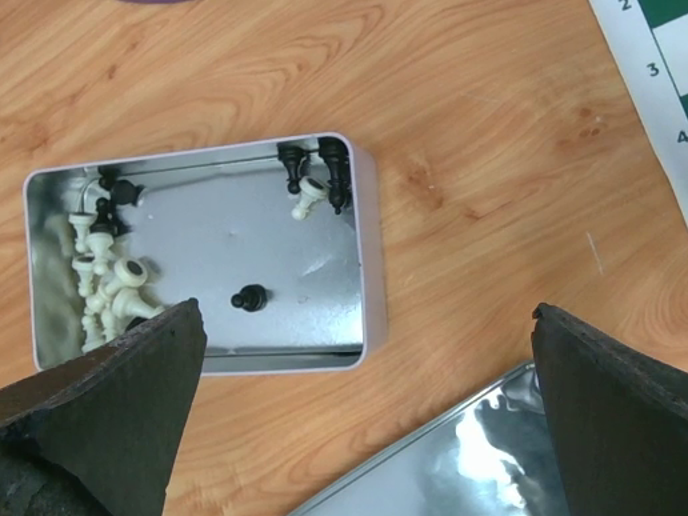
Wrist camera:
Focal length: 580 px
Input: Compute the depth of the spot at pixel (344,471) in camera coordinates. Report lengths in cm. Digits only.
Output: 33.0
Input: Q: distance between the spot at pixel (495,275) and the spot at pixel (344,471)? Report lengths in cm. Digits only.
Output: 14.0
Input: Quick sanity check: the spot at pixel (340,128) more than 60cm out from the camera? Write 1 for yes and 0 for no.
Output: 0
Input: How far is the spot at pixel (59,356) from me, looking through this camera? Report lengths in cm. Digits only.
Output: 34.9
